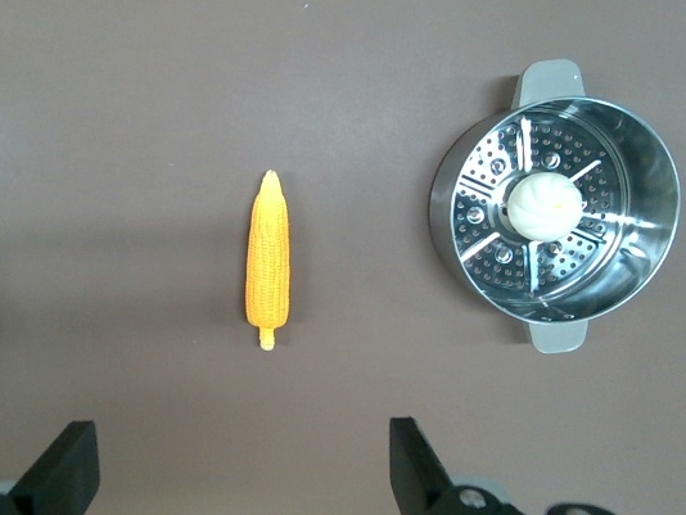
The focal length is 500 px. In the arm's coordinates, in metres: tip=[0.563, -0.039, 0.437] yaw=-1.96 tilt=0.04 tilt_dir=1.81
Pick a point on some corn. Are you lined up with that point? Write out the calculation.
Corn: at (267, 257)
Going straight down, the gripper lands at: (275, 251)
Offset right in the image ≈ -0.009 m
Offset up in the image ≈ -0.006 m
Image right, in the arm's axes = (cos(yaw), sin(yaw)) = (cos(-1.96), sin(-1.96)) = (-0.379, -0.925)
Image up, in the arm's axes = (-sin(yaw), cos(yaw)) = (0.925, -0.379)
Move = offset right × image right + offset up × image up = -0.009 × (-0.379, -0.925) + (-0.006) × (0.925, -0.379) = (-0.002, 0.011) m
Goal = tip + move = (0.563, -0.039) + (-0.002, 0.011) = (0.561, -0.028) m
Length of the move = √((-0.002)² + 0.011²) = 0.011 m
Lined up (within 0.02 m)? 0.011 < 0.02, so yes
